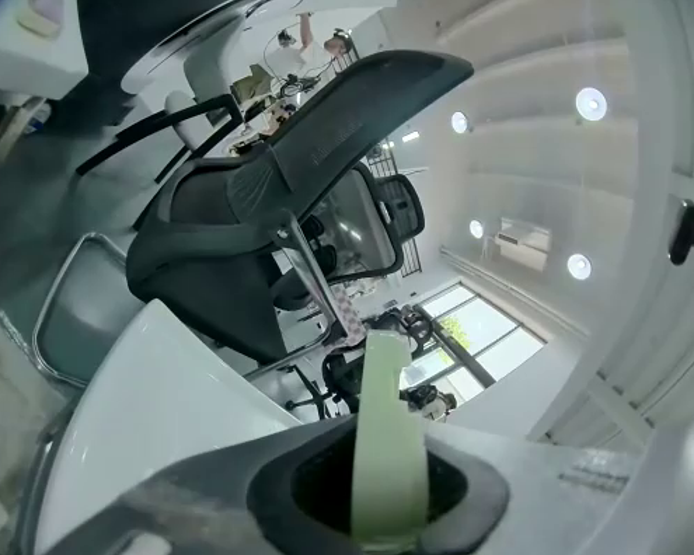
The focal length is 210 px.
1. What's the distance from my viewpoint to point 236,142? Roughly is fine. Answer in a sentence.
The distance between the lens and point 236,142 is 267 centimetres.
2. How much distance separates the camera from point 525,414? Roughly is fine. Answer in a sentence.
Looking through the camera, point 525,414 is about 230 centimetres away.
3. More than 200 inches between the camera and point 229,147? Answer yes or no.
no
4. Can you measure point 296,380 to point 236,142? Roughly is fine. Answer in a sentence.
A straight line from point 296,380 to point 236,142 would be 322 centimetres long.
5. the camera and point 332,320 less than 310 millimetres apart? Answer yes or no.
no
